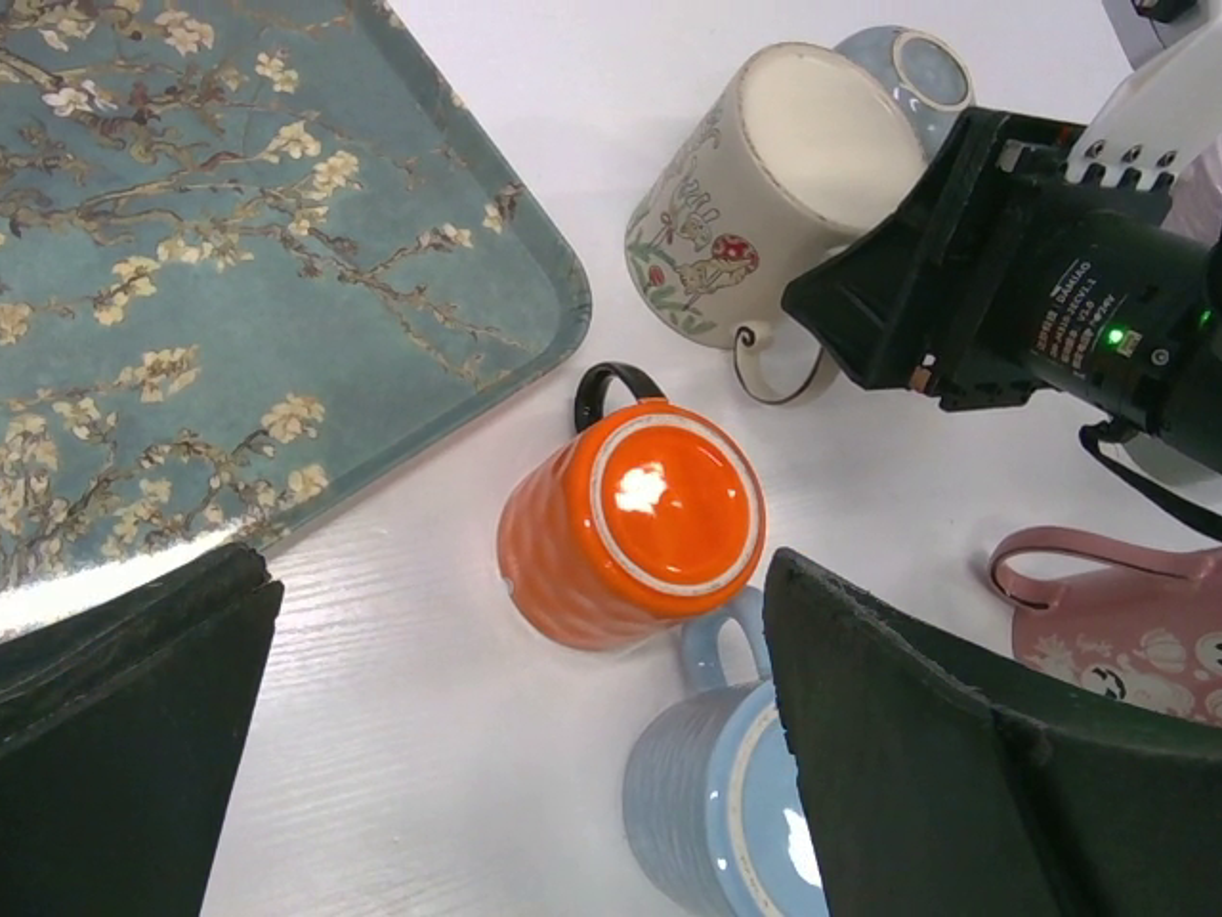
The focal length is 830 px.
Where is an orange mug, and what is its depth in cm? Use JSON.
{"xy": [632, 520], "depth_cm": 29.8}
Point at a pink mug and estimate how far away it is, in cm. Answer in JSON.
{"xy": [1194, 635], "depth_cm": 36.2}
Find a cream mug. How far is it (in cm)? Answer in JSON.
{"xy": [812, 144], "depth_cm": 35.2}
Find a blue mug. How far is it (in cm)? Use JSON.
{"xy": [716, 830], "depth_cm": 27.5}
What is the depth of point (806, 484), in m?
0.43
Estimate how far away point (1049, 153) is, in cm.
25.3
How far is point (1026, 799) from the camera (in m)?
0.07
